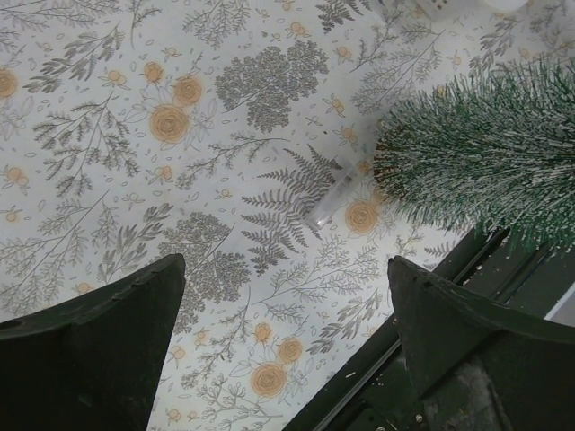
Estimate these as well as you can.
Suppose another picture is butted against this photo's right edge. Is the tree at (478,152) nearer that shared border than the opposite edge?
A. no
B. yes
B. yes
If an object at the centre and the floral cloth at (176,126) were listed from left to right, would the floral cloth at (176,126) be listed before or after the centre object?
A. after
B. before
B. before
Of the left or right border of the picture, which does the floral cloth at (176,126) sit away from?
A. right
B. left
A. right
